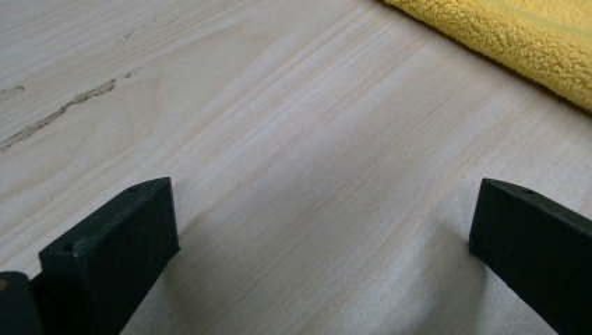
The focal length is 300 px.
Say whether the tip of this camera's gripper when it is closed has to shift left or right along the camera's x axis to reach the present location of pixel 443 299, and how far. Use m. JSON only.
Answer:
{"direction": "right", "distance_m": 0.034}

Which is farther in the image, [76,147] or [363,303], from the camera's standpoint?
[76,147]

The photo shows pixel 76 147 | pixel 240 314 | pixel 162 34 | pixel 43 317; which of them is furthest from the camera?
pixel 162 34

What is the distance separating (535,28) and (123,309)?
0.165 meters

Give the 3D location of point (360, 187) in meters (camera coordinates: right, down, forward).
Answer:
(0.023, 0.007, 0.106)

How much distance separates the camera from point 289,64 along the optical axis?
0.131m

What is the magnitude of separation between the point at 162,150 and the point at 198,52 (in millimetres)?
51

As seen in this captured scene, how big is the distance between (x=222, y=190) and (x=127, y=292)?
0.047 metres

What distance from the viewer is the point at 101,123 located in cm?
11.8

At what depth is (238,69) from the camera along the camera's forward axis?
0.130 meters

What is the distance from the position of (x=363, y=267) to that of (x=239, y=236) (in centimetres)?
4.0

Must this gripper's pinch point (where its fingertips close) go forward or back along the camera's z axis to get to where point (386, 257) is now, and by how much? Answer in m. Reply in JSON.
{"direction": "back", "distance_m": 0.018}

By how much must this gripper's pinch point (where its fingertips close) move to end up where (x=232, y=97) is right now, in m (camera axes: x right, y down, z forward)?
(-0.035, -0.036, 0.010)

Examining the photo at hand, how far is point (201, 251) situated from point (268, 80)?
0.241 feet

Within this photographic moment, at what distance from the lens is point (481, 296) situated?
9.0 centimetres

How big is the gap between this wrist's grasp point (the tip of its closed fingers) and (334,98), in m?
0.037

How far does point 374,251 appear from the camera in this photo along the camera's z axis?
0.314 ft

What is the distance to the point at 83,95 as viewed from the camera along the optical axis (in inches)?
4.88

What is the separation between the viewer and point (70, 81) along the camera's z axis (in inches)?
5.01

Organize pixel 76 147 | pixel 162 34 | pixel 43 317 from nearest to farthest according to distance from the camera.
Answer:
1. pixel 43 317
2. pixel 76 147
3. pixel 162 34

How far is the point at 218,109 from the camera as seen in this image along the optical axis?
0.121m

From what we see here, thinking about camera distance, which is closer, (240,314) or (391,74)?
(240,314)

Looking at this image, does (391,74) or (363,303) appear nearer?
(363,303)

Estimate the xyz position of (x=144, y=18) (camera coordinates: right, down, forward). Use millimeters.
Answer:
(-73, -72, 145)

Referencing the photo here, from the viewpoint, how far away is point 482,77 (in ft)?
0.421

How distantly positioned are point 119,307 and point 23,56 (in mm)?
137

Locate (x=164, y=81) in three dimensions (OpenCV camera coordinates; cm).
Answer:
(-5.6, -3.6, 12.7)
